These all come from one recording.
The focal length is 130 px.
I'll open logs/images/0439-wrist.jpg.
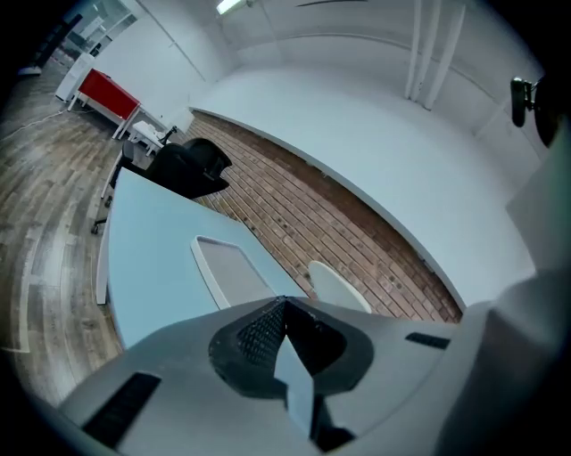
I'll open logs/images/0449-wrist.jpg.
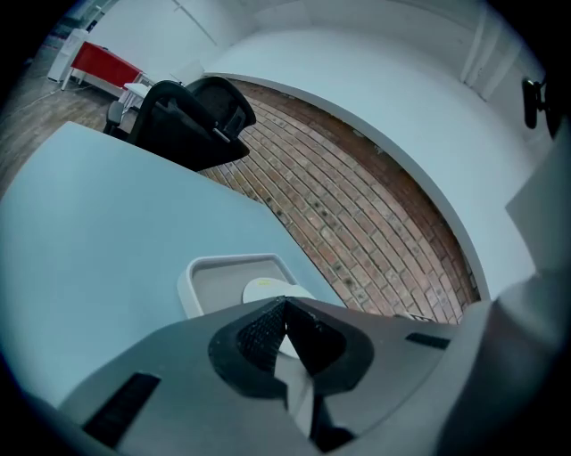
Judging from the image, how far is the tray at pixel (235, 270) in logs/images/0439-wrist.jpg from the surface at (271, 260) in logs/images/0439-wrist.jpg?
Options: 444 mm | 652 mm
444 mm
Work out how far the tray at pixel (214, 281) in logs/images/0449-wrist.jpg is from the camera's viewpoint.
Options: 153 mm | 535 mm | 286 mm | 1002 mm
153 mm
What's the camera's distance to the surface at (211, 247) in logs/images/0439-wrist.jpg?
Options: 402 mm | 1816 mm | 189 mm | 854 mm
402 mm
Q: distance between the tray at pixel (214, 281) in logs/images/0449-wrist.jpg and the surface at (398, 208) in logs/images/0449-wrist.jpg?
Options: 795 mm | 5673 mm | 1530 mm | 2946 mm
795 mm
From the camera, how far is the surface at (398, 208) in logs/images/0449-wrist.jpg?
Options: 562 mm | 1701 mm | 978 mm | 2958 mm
562 mm
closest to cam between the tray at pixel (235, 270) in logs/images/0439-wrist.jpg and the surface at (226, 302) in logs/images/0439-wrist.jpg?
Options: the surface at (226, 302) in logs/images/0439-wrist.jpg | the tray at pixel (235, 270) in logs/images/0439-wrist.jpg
the surface at (226, 302) in logs/images/0439-wrist.jpg
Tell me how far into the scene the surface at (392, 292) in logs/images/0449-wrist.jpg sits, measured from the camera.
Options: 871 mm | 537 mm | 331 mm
537 mm
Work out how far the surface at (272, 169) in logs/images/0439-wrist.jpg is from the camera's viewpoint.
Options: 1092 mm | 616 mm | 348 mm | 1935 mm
1092 mm
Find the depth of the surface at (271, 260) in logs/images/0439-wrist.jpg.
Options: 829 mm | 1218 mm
829 mm
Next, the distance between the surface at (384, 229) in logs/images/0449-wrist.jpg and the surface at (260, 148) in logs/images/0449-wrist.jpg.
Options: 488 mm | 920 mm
920 mm
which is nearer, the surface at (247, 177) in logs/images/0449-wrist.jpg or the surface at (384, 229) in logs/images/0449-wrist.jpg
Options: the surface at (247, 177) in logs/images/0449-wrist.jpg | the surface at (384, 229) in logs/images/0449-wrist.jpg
the surface at (384, 229) in logs/images/0449-wrist.jpg
